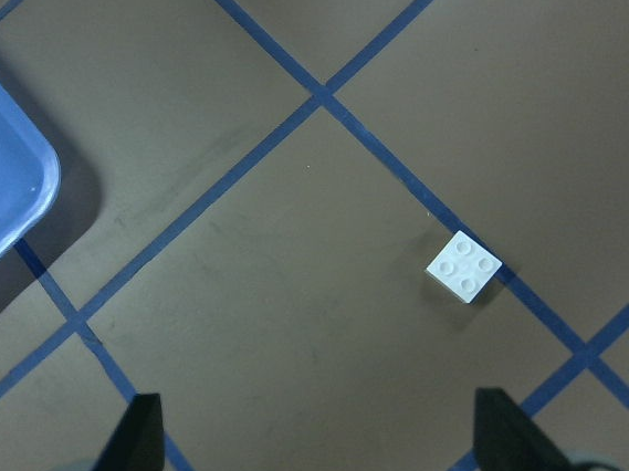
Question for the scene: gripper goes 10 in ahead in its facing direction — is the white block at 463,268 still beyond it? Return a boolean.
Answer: False
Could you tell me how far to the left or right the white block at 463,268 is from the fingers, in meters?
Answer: 0.099 to the right
